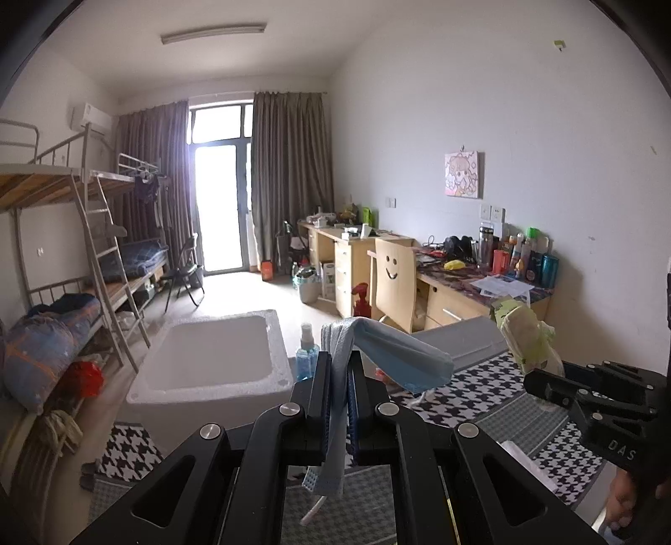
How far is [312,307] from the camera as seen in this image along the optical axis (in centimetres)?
253.0

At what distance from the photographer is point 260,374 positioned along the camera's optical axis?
35.5cm

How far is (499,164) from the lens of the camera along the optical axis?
108.9 cm

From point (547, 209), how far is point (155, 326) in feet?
10.093

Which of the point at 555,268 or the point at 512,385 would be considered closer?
the point at 512,385

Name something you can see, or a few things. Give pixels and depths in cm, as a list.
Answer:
- blue face mask (394, 356): 12.6 cm

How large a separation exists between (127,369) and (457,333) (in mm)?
2102

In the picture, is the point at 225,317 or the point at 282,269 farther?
the point at 282,269

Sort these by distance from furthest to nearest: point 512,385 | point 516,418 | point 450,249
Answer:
point 450,249
point 512,385
point 516,418

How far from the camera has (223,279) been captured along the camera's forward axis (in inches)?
131.00

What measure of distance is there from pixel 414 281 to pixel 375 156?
1.789m

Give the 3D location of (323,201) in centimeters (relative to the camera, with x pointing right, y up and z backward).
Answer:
(-20.4, 131.9, -363.3)

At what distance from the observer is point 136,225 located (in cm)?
275.7

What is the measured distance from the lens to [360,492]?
240 mm

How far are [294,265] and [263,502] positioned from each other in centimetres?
298.6

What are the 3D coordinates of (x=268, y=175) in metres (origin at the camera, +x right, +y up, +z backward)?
(-0.963, 1.632, -3.263)

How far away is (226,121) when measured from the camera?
292.7cm

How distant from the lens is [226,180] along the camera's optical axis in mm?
3226
